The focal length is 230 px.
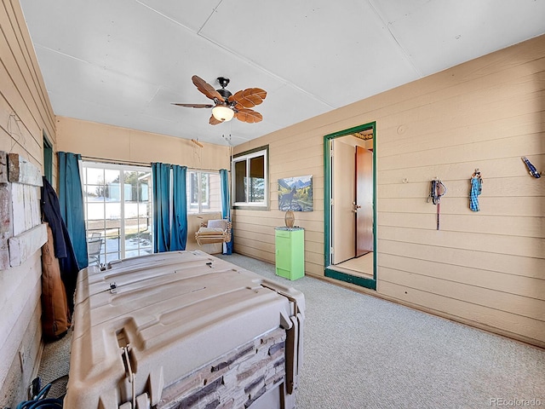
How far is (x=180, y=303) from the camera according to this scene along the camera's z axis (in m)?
1.01

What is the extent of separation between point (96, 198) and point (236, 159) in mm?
2905

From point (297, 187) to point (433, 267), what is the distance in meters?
2.31

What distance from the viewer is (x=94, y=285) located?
1.24m

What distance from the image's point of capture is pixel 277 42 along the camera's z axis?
6.73 feet

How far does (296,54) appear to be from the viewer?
222 cm

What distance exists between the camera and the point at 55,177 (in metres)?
3.49

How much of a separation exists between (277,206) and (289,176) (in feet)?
2.23

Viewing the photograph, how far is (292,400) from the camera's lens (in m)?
1.20

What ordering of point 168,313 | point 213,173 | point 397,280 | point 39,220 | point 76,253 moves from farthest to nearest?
point 213,173 > point 76,253 > point 397,280 > point 39,220 > point 168,313

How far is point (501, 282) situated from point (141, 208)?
538 cm

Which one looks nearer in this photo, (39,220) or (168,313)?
(168,313)

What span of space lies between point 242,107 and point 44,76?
216 centimetres

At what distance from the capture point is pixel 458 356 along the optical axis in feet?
6.24

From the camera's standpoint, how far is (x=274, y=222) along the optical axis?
4.65 metres

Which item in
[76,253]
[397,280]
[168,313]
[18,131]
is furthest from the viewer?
[76,253]

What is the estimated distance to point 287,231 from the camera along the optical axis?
3809mm

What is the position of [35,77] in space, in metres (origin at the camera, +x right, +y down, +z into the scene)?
(-2.22, -1.18, 2.13)

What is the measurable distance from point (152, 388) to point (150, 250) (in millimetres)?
4431

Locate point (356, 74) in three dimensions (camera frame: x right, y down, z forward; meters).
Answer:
(0.95, -1.47, 2.58)

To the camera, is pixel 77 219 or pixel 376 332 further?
pixel 77 219

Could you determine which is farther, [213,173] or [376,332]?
[213,173]

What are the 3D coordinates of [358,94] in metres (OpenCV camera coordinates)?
(1.14, -1.47, 3.03)
